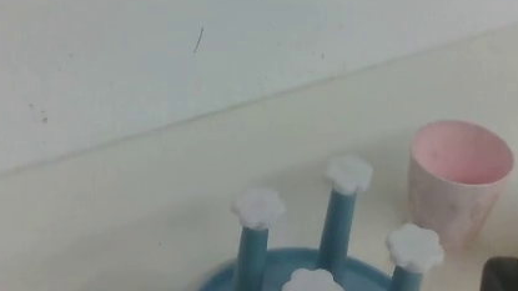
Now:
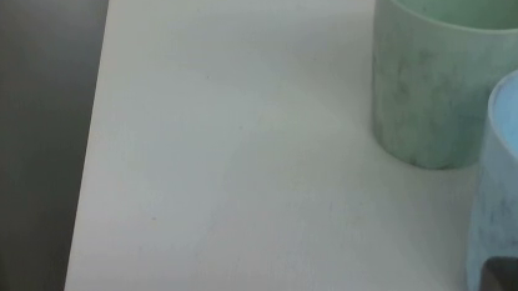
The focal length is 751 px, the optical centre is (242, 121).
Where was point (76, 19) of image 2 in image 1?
out of view
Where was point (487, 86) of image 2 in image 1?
out of view
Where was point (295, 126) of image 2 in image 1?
out of view
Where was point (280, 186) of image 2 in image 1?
out of view
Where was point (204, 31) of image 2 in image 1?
out of view
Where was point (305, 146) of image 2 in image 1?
out of view
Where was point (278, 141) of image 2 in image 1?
out of view
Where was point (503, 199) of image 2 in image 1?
out of view
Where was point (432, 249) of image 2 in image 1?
out of view
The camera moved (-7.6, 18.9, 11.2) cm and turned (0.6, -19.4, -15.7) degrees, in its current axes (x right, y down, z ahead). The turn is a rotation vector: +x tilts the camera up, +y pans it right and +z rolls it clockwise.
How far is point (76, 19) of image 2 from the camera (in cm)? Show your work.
Same point in image 1: out of view, so can't triangulate
Estimated depth ~ 67.3 cm
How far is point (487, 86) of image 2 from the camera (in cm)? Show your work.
Same point in image 1: out of view, so can't triangulate
Estimated depth ~ 32.5 cm
